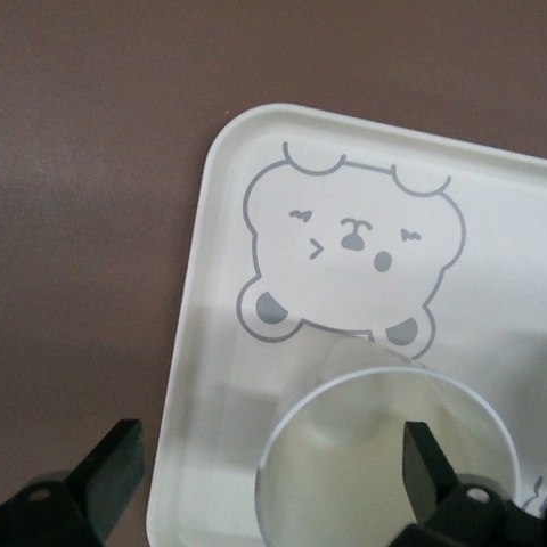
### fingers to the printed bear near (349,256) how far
About 0.089 m straight-line.

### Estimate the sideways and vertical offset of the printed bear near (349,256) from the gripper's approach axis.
The gripper should go 0.032 m to the right and 0.068 m up.

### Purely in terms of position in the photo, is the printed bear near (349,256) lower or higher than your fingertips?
The printed bear near (349,256) is higher in the photo.

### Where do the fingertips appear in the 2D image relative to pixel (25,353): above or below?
In the 2D image, the fingertips are below pixel (25,353).

